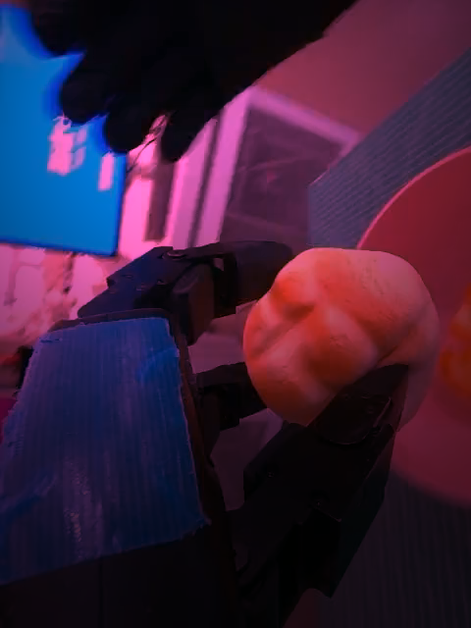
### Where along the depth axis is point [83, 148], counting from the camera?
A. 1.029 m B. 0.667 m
A

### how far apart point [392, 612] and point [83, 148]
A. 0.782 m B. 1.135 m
B

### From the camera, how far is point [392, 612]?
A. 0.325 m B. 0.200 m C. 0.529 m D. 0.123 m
A

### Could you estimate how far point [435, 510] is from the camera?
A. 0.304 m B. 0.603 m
A

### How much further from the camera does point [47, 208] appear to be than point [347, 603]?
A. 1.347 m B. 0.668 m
B

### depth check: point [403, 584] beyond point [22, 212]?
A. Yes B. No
B

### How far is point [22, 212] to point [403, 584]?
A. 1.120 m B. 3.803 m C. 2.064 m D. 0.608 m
A

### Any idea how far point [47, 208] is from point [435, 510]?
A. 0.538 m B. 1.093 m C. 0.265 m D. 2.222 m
B

